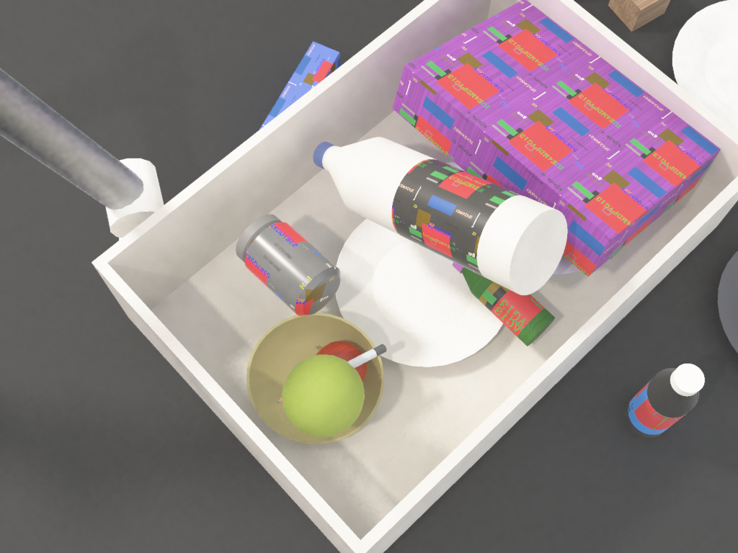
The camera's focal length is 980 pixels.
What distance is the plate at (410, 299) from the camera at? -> 115.4 cm.
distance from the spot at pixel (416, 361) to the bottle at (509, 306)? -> 12.3 cm.
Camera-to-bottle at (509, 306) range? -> 108.8 cm.
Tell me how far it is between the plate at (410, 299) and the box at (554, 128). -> 26.3 cm.
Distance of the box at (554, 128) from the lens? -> 104.2 cm.
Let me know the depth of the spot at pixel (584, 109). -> 106.9 cm.
